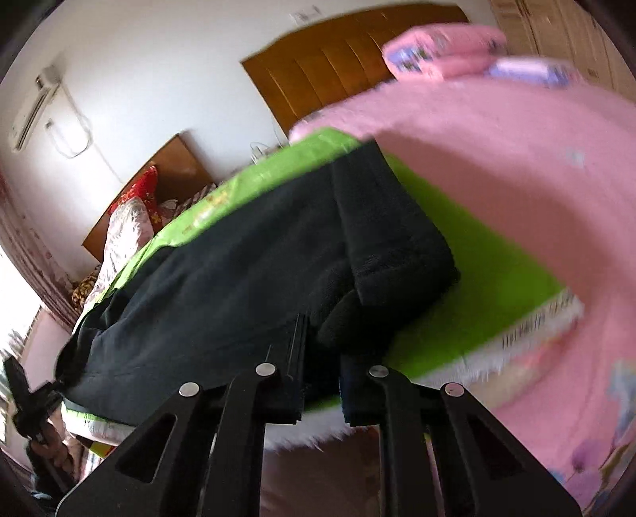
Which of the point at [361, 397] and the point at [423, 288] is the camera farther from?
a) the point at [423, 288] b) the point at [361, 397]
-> a)
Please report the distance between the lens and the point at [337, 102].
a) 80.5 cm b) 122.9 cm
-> b)
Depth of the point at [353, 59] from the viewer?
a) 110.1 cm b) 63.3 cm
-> a)
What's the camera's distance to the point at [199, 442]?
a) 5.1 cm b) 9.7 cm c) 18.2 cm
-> a)
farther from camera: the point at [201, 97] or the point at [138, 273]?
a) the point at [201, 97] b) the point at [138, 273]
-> a)
